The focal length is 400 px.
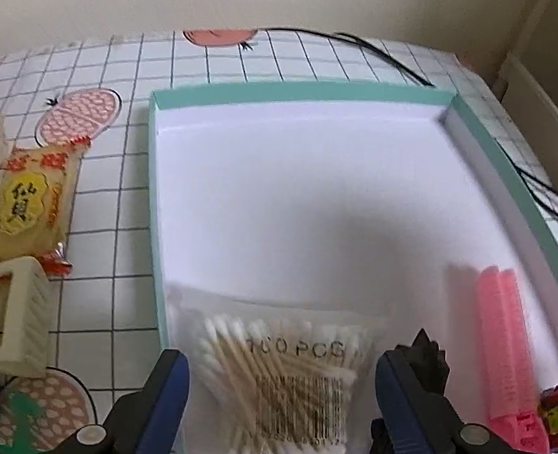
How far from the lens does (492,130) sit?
31.2cm

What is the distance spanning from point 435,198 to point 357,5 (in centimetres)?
25.7

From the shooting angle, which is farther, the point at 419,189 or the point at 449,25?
the point at 449,25

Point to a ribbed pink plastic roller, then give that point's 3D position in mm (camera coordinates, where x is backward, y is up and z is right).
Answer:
(502, 330), at (-175, -51, 114)

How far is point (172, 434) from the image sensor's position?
8.8cm

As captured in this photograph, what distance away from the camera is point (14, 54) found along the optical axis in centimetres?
29.8

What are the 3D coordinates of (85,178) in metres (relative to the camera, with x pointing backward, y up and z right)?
(-0.223, 0.031, -0.118)

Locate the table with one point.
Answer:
[126, 96]

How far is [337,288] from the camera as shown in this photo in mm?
200

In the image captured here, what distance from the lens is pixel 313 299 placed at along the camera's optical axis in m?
0.195

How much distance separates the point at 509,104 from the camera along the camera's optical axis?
1.442 ft

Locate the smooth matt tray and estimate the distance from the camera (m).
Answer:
[321,200], 0.232 m

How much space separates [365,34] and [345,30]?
24 mm

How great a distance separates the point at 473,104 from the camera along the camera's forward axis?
1.089ft

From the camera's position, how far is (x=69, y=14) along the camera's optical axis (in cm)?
32.7

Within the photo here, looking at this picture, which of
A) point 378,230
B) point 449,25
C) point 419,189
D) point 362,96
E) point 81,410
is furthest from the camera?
point 449,25

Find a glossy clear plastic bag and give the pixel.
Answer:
(282, 395)

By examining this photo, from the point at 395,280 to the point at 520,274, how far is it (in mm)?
95

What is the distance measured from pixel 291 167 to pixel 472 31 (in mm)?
349

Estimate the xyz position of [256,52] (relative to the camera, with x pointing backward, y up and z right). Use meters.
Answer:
(-0.325, 0.153, -0.020)

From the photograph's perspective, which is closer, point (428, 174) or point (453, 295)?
point (453, 295)
